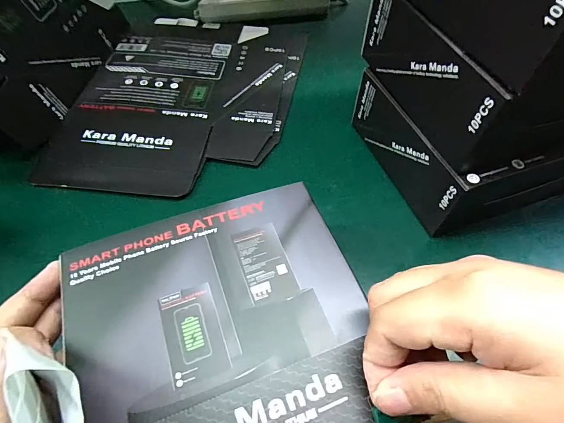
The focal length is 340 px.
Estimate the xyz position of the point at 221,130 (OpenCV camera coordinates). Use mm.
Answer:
(-64, -85, 360)

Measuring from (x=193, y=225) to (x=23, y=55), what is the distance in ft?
0.920

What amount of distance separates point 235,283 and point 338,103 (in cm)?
27.8

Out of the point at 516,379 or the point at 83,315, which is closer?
the point at 516,379

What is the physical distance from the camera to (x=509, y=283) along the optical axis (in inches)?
4.45

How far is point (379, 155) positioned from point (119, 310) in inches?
10.47

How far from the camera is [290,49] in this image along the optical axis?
1.462 ft

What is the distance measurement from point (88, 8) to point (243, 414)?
475 mm

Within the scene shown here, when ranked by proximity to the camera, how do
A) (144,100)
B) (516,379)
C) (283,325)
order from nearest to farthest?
(516,379), (283,325), (144,100)

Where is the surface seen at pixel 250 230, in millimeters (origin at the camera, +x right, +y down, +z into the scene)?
(-20, 12, 214)

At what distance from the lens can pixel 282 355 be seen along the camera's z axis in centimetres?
17.4

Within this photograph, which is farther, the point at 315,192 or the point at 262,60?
the point at 262,60

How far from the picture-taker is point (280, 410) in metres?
0.160

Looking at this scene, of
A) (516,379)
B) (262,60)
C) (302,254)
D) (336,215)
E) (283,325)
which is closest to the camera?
(516,379)

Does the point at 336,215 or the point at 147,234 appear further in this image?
the point at 336,215

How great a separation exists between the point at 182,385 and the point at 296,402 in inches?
2.19

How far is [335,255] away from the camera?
20.9 centimetres

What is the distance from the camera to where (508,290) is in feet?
0.364

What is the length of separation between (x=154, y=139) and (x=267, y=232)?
20.4 centimetres

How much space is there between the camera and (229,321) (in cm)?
18.3

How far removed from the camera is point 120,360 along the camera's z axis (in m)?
0.172

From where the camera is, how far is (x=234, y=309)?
18.7cm

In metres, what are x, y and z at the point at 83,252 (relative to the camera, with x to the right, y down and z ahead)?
(-0.118, 0.024, 0.203)
